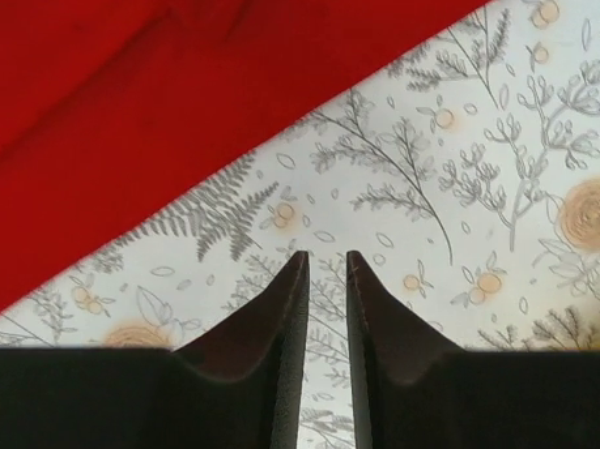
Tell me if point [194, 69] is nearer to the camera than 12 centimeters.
no
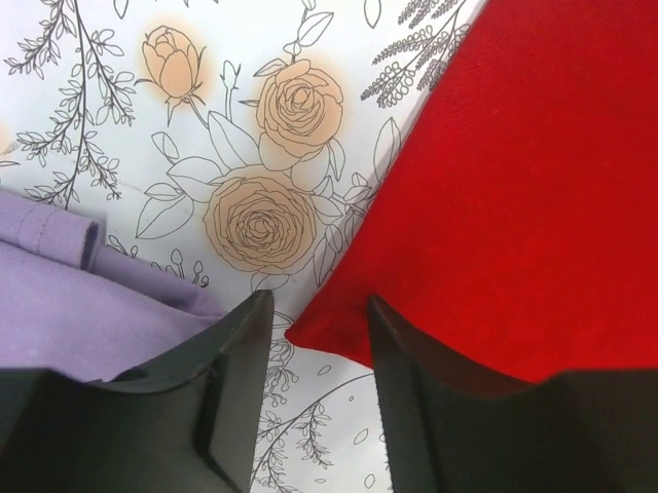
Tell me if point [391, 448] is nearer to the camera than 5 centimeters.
no
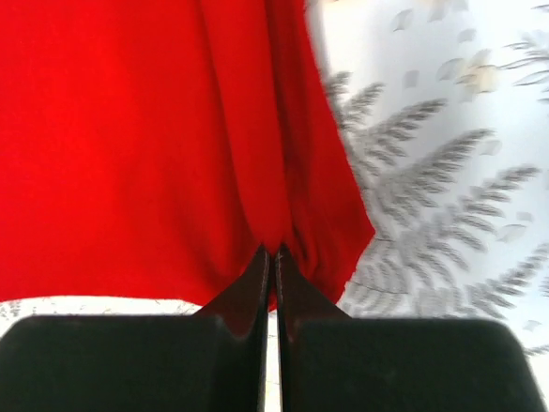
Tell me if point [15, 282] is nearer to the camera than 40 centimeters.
yes
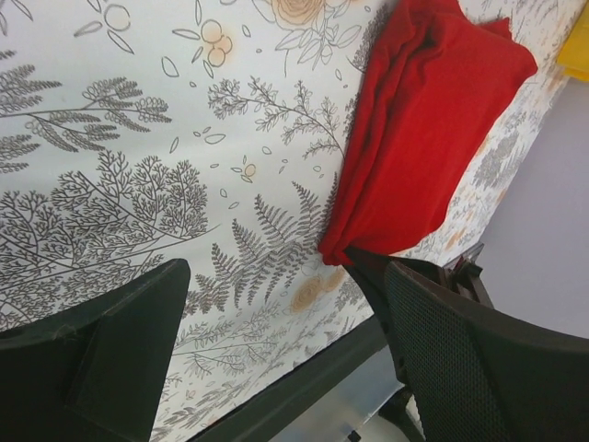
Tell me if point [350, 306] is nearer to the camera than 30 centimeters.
no
